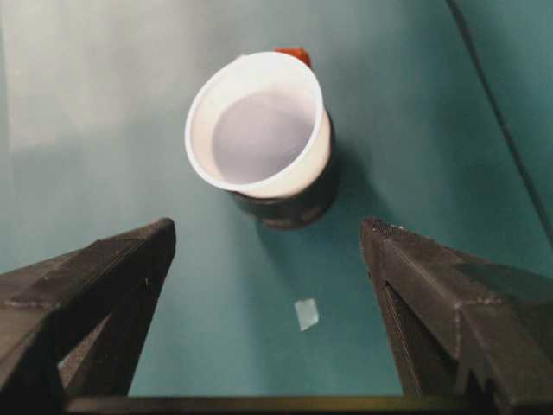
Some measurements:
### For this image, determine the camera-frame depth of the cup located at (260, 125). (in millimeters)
321

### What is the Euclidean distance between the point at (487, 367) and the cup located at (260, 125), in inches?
10.8

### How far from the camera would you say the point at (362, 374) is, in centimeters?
31.7

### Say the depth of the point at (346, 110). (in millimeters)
368

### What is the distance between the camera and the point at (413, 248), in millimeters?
95

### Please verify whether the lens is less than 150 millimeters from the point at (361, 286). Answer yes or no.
no

